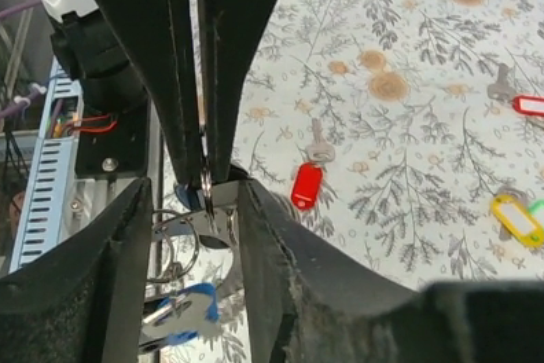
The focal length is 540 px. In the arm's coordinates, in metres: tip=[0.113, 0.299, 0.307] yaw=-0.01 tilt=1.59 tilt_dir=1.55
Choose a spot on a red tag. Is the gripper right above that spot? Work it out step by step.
Red tag: pixel (308, 183)
Going straight down, the gripper lands at: (196, 188)
Error right in the image ≈ 0.065 m
Error up in the image ≈ 0.193 m
Image right, in the arm's axes = (cos(yaw), sin(yaw)) = (cos(-0.01), sin(-0.01)) = (1.000, -0.010)
Image up, in the arm's axes = (-sin(yaw), cos(yaw)) = (0.010, 1.000)
Move = error right * image right + error up * image up = 0.065 * (1.000, -0.010) + 0.193 * (0.010, 1.000) = (0.067, 0.192) m
Goal = tip + move = (0.113, 0.299) + (0.067, 0.192) = (0.180, 0.491) m
Length of the move = sqrt(0.067^2 + 0.192^2) = 0.203 m
Lined up (within 0.02 m)? 0.203 >= 0.02, so no
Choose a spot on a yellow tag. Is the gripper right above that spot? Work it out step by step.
Yellow tag: pixel (528, 231)
Going straight down, the gripper lands at: (196, 188)
Error right in the image ≈ 0.235 m
Error up in the image ≈ 0.133 m, after correcting for the viewing angle (in raw pixels, the point is below the landing spot)
Image right, in the arm's axes = (cos(yaw), sin(yaw)) = (cos(-0.01), sin(-0.01)) = (1.000, -0.010)
Image up, in the arm's axes = (-sin(yaw), cos(yaw)) = (0.010, 1.000)
Move = error right * image right + error up * image up = 0.235 * (1.000, -0.010) + 0.133 * (0.010, 1.000) = (0.236, 0.131) m
Goal = tip + move = (0.113, 0.299) + (0.236, 0.131) = (0.349, 0.430) m
Length of the move = sqrt(0.236^2 + 0.131^2) = 0.270 m
Lined up (within 0.02 m)? 0.270 >= 0.02, so no
